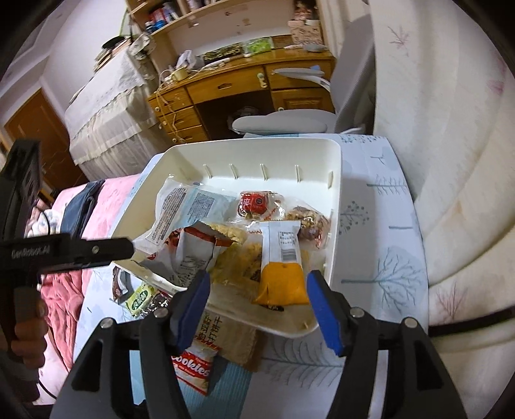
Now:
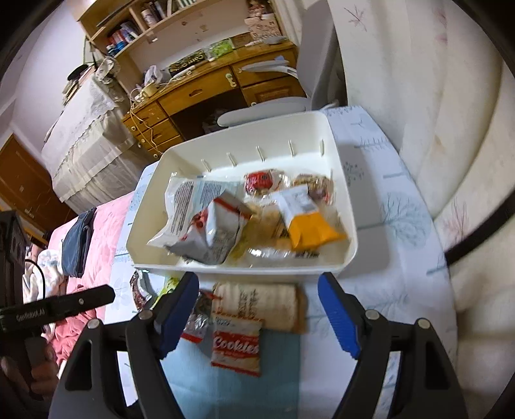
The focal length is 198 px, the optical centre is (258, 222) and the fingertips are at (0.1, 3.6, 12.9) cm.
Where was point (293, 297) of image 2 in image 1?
[252, 337]
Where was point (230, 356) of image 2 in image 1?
[183, 371]
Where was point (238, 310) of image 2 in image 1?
[200, 331]
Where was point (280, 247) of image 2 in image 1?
[249, 288]
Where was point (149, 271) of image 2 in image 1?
[126, 271]
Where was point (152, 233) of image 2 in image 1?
[140, 230]
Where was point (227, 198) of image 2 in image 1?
[201, 227]
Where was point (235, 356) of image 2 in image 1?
[187, 372]
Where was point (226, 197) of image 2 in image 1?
[200, 225]
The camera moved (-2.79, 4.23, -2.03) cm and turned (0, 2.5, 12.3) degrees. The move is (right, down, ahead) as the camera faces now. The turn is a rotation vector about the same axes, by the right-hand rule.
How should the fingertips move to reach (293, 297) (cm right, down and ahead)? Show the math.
Match in image 1: (252, 337)
Lens distortion: too large to triangulate
Depth ≈ 22.6 cm
Right of the camera ≈ 4.2 cm
Down from the camera ≈ 9.2 cm
Offset = (right, down, depth) - fingertips = (4.2, 9.2, 22.6) - (0.1, 3.6, 12.9) = (4.1, 5.6, 9.7) cm
Would the fingertips close on that exact spot? no
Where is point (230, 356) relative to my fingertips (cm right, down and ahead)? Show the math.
Match in image 1: (183, 371)
Lens distortion: too large to triangulate
Depth ≈ 20.8 cm
Right of the camera ≈ -3.5 cm
Down from the camera ≈ 17.1 cm
Offset = (right, down, depth) - fingertips = (-3.5, 17.1, 20.8) - (0.1, 3.6, 12.9) = (-3.6, 13.5, 7.9) cm
Would the fingertips close on that exact spot? no
